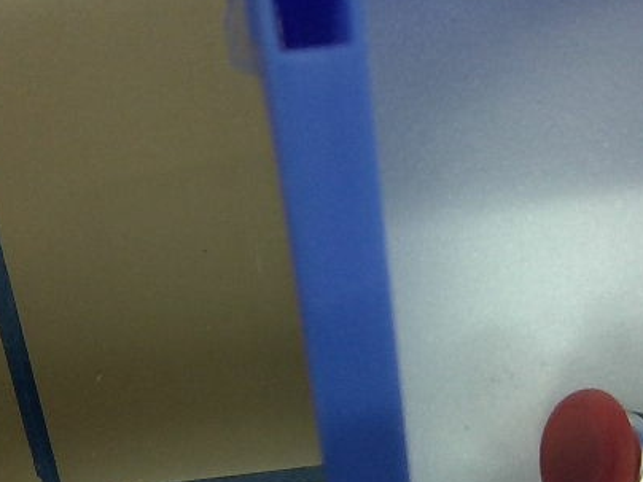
**how far is it the spot at (511, 15) to the spot at (123, 56)
Give it in cm. Just the number.**
15.7

**closer to camera: the spot at (511, 15) or the spot at (66, 299)?**
spot at (511, 15)

**Does the spot at (360, 304) lie beyond 6 cm of the camera?**
yes

**Compute the depth of the spot at (155, 303) in camera coordinates. Give it in cm. Just the number.**
33.5

**So how far away from us is the spot at (50, 241) in this picture in cm? Just the number.**
32.7

**What's the camera's distance to the spot at (144, 89) in cm? Just the number.**
31.4

**What's the depth to the spot at (123, 56) in cm? Just the number.**
31.1

